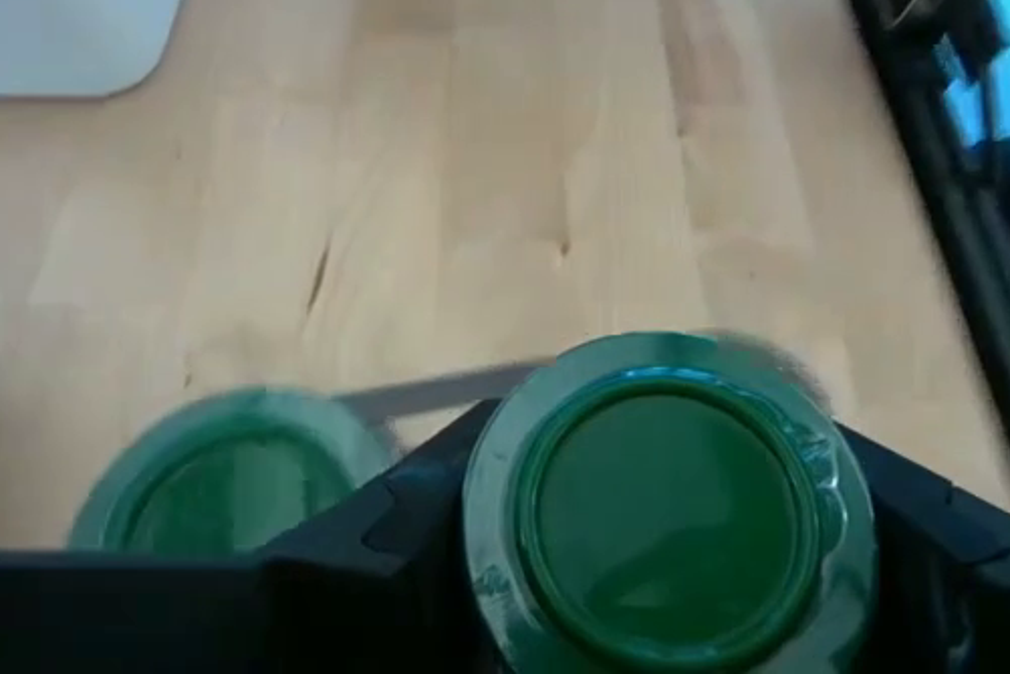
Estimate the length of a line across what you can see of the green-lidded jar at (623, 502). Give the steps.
True size ≈ 4.3 cm
Opposite edges: (464, 502), (869, 502)
Apparent size = 869 − 464 = 405 px
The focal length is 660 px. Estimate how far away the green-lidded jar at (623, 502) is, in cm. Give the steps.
Depth = focal length × true size / apparent size = 660 × 4.3 / 405 = 7.0 cm
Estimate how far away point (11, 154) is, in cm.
24.8
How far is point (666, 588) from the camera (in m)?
0.066
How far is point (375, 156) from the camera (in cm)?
25.7
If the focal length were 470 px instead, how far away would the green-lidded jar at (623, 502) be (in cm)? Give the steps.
Depth = focal length × true size / apparent size = 470 × 4.3 / 405 = 5.0 cm
